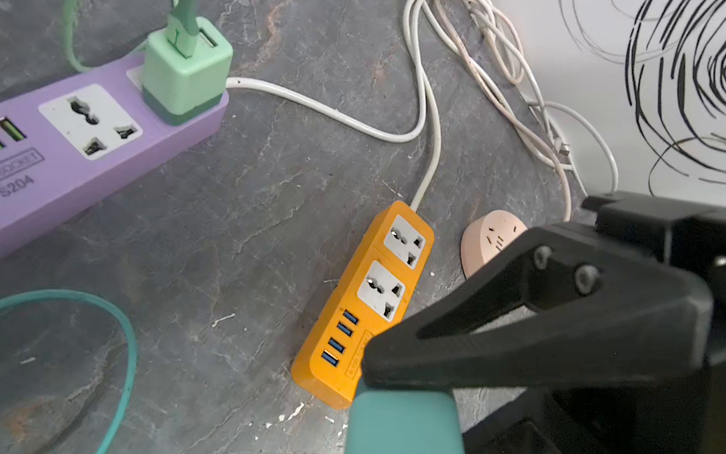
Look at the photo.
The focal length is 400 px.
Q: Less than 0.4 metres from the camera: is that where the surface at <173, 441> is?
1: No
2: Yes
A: 2
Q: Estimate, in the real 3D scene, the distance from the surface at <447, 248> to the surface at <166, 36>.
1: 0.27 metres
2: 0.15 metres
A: 1
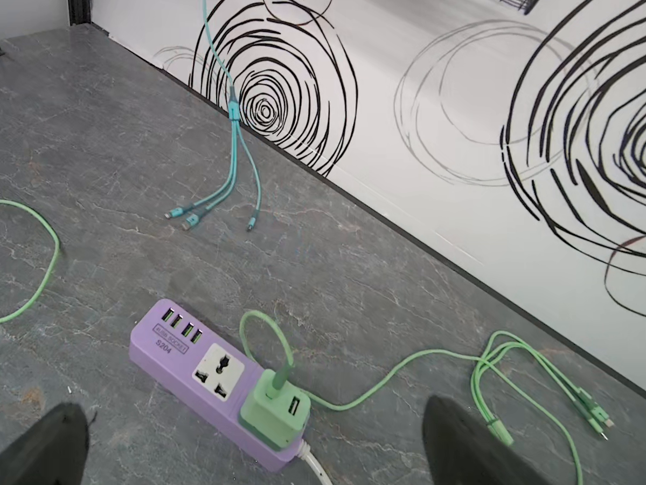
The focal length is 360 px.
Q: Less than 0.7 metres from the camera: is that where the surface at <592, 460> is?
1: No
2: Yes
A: 2
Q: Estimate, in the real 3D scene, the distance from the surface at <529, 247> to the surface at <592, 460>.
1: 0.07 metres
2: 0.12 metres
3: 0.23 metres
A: 3
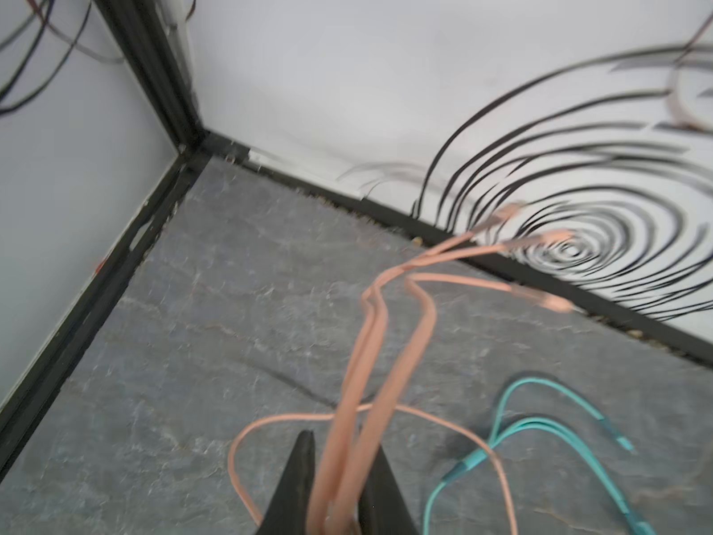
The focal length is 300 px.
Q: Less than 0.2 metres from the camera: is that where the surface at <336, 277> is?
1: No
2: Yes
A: 1
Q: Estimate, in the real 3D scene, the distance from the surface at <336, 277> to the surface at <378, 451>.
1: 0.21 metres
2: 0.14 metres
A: 1
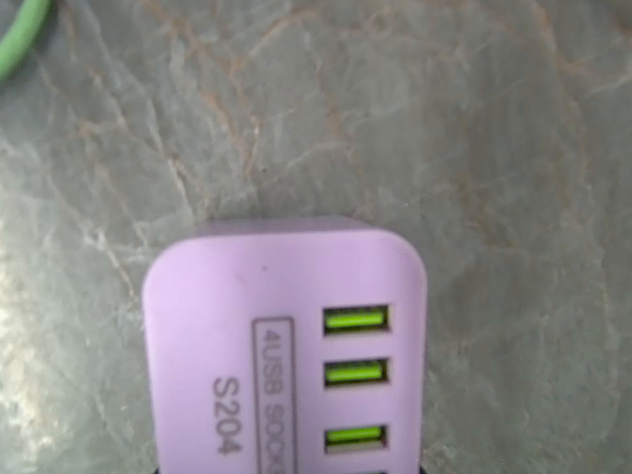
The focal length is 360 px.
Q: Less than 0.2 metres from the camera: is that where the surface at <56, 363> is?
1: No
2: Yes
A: 2
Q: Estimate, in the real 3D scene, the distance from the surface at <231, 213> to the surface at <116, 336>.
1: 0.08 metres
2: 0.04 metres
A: 2
